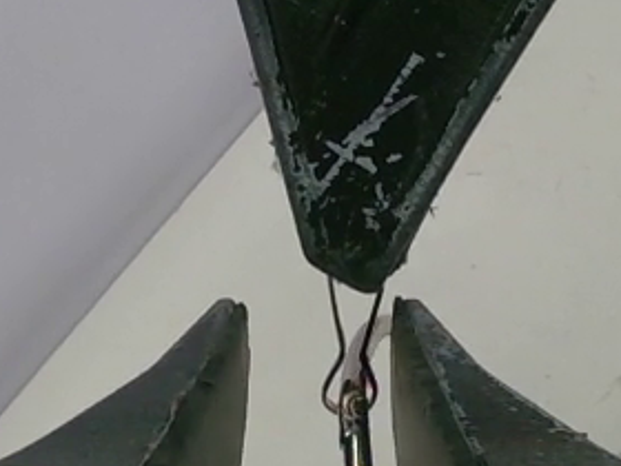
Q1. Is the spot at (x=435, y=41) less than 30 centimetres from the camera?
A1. yes

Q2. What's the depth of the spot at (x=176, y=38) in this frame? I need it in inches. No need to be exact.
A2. approximately 31 inches

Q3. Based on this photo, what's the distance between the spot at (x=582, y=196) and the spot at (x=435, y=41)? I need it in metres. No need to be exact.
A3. approximately 0.45 metres

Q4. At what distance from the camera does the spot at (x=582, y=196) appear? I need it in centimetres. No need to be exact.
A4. approximately 54 centimetres

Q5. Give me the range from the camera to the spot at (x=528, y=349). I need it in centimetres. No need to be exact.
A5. approximately 49 centimetres

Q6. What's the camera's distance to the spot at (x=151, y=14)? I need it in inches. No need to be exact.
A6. approximately 31 inches

